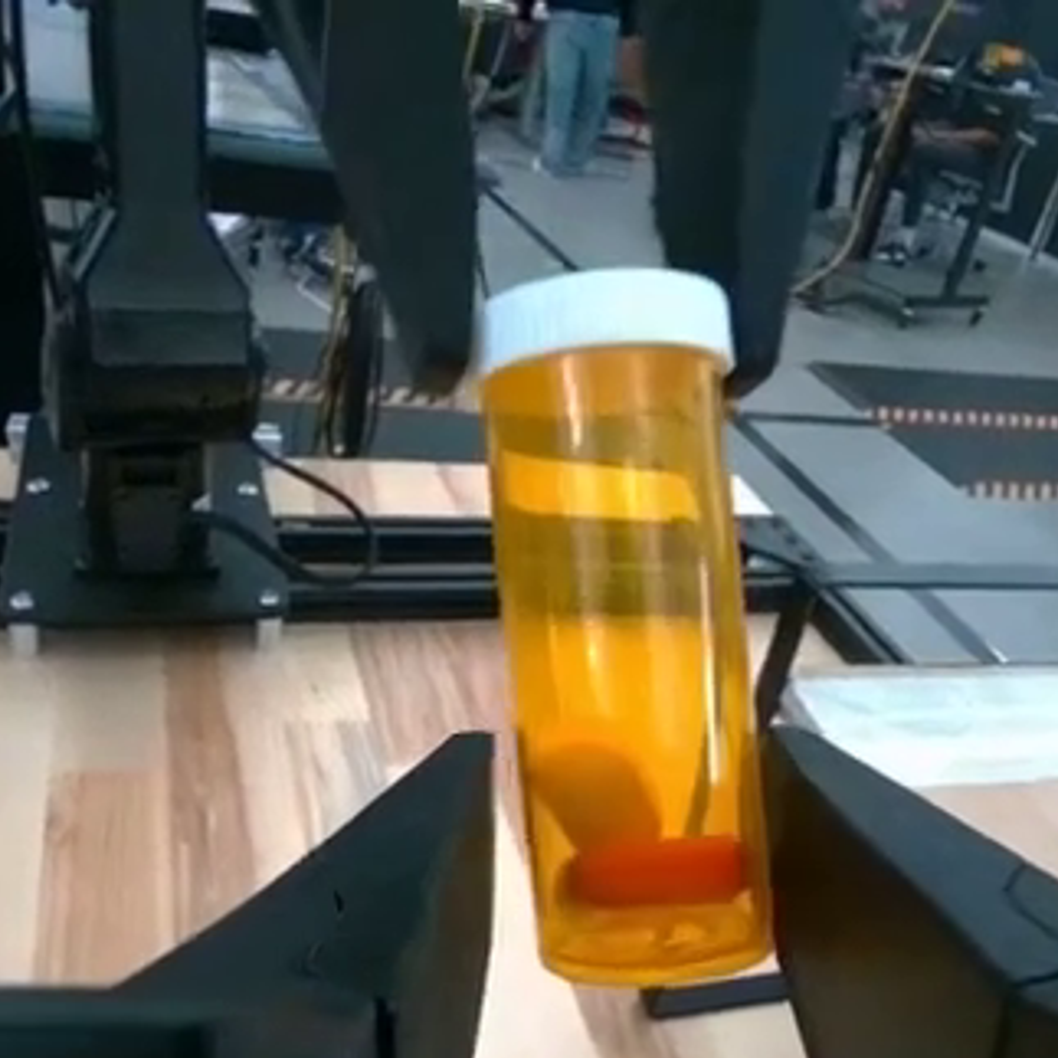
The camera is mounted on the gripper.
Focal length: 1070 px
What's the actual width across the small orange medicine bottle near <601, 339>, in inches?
approximately 0.9 in

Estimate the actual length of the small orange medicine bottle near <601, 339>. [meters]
approximately 0.065 m

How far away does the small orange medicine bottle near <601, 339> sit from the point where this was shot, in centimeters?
approximately 9.5 cm

